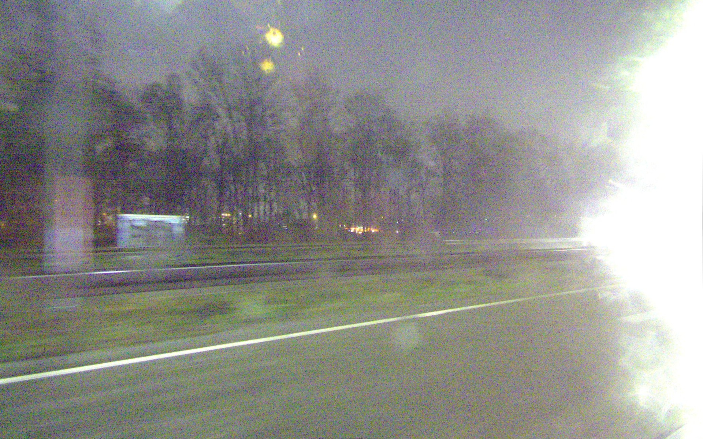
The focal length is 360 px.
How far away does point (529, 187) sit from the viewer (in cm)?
3153

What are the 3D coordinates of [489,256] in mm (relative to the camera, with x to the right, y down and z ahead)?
(3348, 822, 8905)

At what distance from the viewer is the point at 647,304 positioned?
650 centimetres

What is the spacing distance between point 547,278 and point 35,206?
19.4m

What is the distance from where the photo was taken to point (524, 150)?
30.4 meters

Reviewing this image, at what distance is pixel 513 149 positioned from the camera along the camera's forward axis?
31422mm

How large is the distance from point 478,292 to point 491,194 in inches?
1007

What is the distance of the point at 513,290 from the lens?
7655mm

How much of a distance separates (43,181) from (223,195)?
24.5 feet

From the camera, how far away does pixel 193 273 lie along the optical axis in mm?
5484

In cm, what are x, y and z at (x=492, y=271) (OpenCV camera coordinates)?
(353, 120, 921)

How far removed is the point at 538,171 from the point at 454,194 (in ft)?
22.6

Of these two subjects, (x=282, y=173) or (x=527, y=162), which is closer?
(x=282, y=173)

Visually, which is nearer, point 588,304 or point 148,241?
point 588,304

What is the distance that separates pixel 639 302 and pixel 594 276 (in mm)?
3337

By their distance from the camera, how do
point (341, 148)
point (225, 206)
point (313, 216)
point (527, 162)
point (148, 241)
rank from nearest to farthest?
1. point (148, 241)
2. point (225, 206)
3. point (313, 216)
4. point (527, 162)
5. point (341, 148)

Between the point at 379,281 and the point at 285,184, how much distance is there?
16774 millimetres

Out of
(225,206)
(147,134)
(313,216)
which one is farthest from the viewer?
(147,134)

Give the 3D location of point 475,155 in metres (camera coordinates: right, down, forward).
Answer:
(10.69, -5.68, 31.92)

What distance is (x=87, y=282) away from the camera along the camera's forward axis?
4.87 m

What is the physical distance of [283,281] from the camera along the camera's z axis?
21.7 feet

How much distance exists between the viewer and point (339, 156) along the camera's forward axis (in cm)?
3426

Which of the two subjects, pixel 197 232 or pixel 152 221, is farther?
pixel 197 232
